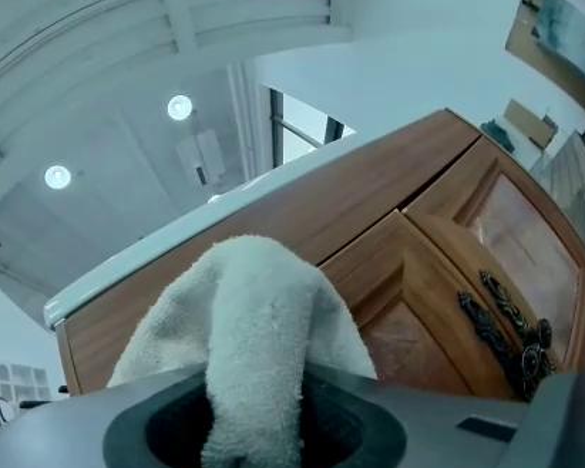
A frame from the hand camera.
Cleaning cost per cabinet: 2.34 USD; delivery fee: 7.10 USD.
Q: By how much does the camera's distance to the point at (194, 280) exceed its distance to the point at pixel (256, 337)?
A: ~2.2 centimeters.
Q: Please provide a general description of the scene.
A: The photo shows an indoor space viewed from a low, tilted angle, with a pale textured cloth at the gripper in the foreground. Behind it stands a wooden cabinet with a light top and ornate dark handles. Round lights are visible on the high ceiling, and there is a window in the background.
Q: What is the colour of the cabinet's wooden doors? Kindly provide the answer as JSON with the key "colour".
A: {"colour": "brown"}
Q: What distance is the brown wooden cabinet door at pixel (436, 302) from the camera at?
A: ~14.1 centimeters.
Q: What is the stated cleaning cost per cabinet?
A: The stated cleaning cost per cabinet is 2.34 USD.
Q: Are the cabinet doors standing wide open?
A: No, the cabinet doors are not standing wide open.
